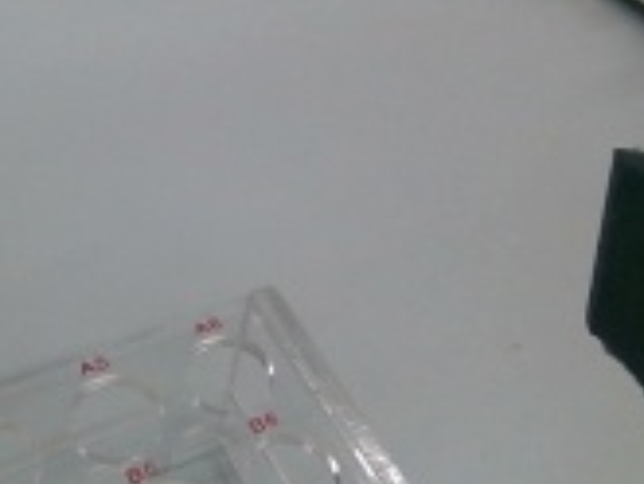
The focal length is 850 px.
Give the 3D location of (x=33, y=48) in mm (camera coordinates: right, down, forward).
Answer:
(-118, -79, 331)

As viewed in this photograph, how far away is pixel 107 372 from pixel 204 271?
11.2cm

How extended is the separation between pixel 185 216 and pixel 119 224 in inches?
0.91

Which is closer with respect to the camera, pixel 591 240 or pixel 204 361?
pixel 204 361

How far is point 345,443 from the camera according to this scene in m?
0.163

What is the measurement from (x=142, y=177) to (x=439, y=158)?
11.4cm

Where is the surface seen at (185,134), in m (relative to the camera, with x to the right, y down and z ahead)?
(-0.052, -0.040, 0.315)

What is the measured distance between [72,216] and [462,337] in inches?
5.23

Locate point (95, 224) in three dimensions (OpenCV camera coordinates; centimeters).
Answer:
(-7.6, -0.6, 27.8)

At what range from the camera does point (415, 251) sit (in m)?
0.299

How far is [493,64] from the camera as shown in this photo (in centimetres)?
38.0

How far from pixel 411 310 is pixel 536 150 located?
10.3cm

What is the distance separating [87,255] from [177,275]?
30 mm

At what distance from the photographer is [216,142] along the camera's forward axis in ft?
1.036

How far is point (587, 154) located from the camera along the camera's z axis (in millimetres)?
351

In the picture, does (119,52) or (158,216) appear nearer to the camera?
(158,216)

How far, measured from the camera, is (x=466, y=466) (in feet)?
0.815

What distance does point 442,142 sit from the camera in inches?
13.37

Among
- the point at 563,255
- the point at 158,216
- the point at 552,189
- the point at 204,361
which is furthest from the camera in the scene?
the point at 552,189

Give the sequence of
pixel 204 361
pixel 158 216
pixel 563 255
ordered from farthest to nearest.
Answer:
pixel 563 255
pixel 158 216
pixel 204 361

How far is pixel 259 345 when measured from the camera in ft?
0.572

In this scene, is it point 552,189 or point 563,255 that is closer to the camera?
point 563,255

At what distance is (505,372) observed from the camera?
273 millimetres
